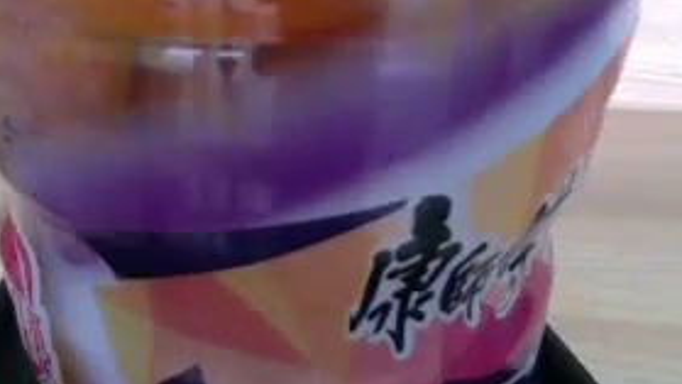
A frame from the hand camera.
Q: Depth estimate for the surface at (13, 380), please.
[1] 3.5 inches
[2] 1.8 inches
A: [1] 3.5 inches
Q: What is the distance between the camera and the surface at (656, 214)?
[1] 25.2 inches
[2] 14.9 inches
[3] 42.6 inches
A: [2] 14.9 inches
Q: Work out how far the surface at (6, 343) is from the camera's viewpoint.
[1] 2.2 inches
[2] 3.6 inches
A: [2] 3.6 inches
Q: Which sits further from the lens, the surface at (575, 289) or the surface at (675, 84)?
[1] the surface at (675, 84)
[2] the surface at (575, 289)
A: [1] the surface at (675, 84)
